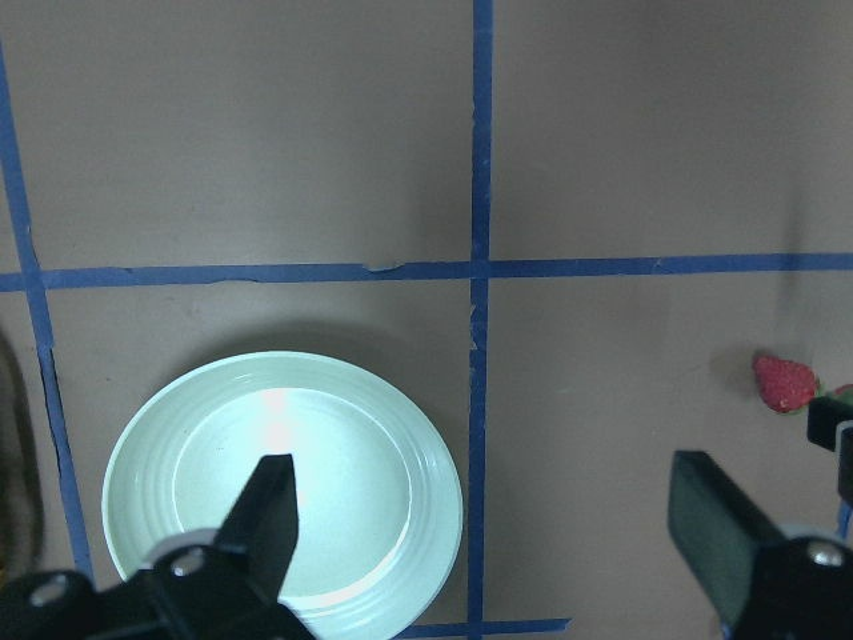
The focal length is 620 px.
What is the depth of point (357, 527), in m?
0.37
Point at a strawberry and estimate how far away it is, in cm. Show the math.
Location: (789, 386)
Endpoints: (786, 360), (786, 412)
Size in pixels = 412 - 360 = 52 px
Actual size ≈ 2.9 cm
Distance = focal length × actual size / size in pixels = 620 × 2.9 / 52 = 34.6 cm
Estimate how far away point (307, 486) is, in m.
0.36
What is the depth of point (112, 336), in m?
0.34
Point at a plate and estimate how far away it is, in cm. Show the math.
Location: (377, 480)
Endpoints: (121, 435), (458, 540)
Size in pixels = √((458 - 121)² + (540 - 435)²) = 353 px
Actual size ≈ 19.3 cm
Distance = focal length × actual size / size in pixels = 620 × 19.3 / 353 = 33.9 cm
